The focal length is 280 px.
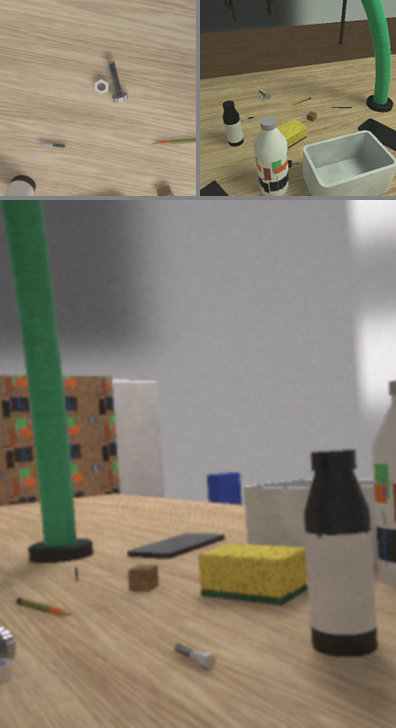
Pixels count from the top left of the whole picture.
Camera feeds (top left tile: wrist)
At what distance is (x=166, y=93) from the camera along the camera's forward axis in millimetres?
406

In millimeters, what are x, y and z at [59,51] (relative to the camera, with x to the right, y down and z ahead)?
(-52, -63, 393)

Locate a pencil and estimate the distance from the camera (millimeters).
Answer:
[182,141], 427 millimeters

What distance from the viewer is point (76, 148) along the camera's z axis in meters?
0.451

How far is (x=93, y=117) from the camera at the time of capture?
1.403 ft

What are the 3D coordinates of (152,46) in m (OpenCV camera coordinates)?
(0.075, -0.070, 0.382)

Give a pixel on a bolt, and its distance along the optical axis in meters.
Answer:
(116, 84), 0.388 meters

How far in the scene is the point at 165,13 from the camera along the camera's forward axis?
364mm

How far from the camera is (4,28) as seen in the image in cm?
38.6

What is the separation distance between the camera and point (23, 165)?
469 millimetres

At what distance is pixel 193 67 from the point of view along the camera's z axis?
1.275ft

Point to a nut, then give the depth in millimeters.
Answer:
(101, 81), 394 millimeters

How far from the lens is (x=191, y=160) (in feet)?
1.466
